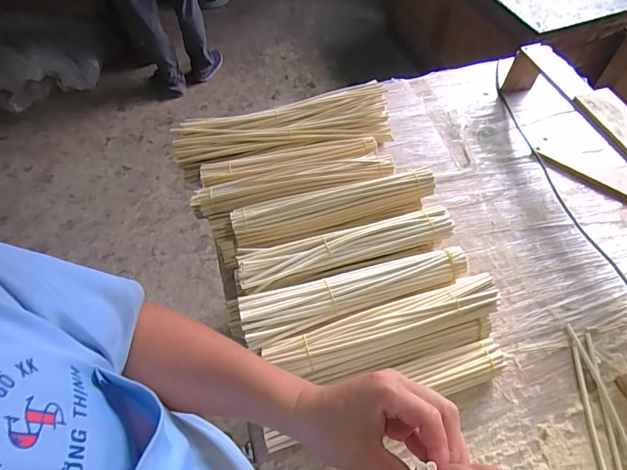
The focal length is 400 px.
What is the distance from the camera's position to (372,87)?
989 mm

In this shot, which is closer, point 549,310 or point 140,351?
point 140,351

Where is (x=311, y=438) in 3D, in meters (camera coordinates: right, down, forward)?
(-0.001, 0.163, 0.328)

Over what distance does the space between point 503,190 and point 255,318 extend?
60.3 centimetres

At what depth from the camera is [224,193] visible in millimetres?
810

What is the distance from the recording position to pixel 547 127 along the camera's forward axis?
3.140 feet

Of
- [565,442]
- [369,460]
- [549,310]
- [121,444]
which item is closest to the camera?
[121,444]

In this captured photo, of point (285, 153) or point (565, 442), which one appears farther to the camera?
point (285, 153)

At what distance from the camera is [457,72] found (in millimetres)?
1081

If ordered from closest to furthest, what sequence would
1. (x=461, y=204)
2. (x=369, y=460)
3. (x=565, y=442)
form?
(x=369, y=460)
(x=565, y=442)
(x=461, y=204)

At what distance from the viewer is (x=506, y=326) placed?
0.716 meters

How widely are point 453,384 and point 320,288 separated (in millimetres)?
252

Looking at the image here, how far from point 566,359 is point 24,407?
2.464ft

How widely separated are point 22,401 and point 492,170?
90.9cm

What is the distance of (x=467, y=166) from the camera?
910mm

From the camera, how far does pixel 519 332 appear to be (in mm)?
710

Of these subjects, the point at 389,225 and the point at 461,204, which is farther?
the point at 461,204

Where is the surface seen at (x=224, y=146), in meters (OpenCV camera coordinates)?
(-0.208, -0.209, 0.945)

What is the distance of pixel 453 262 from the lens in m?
0.682

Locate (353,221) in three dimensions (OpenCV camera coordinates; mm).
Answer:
(77, -27, 773)

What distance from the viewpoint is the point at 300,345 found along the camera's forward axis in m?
0.610

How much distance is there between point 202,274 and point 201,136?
2.989 ft

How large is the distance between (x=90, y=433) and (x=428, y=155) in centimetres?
85.9
